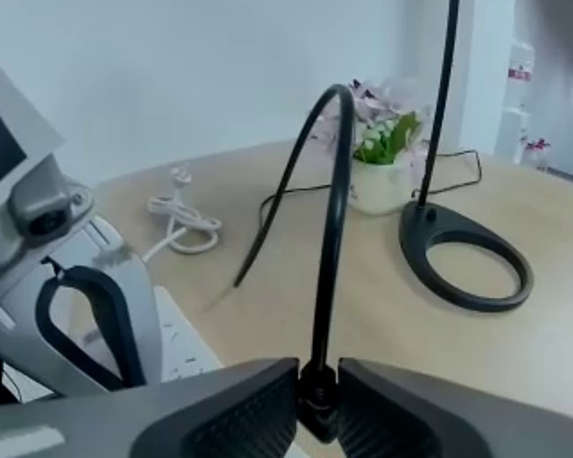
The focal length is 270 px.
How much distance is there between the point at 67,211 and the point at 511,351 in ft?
1.120

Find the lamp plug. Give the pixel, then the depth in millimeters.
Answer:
(317, 413), 95 millimeters

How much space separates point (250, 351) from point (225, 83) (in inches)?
27.70

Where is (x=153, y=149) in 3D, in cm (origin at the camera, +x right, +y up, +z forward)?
(-35.3, 20.6, 67.4)

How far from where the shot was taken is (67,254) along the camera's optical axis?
119mm

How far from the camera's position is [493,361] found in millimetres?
182

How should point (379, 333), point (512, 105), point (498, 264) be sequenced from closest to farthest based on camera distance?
point (379, 333), point (498, 264), point (512, 105)

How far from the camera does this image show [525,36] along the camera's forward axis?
5.667 ft

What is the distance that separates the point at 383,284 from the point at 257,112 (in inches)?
26.40

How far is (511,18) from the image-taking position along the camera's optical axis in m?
0.884

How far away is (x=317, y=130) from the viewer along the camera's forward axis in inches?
13.82

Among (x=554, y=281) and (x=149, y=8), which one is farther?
(x=149, y=8)

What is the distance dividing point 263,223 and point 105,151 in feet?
1.634

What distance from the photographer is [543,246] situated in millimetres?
298

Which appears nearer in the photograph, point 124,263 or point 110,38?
point 124,263

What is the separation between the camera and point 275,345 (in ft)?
0.762

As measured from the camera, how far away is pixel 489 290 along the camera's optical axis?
24.7cm

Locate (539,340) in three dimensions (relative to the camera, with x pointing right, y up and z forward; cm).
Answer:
(23.9, -10.9, 18.4)
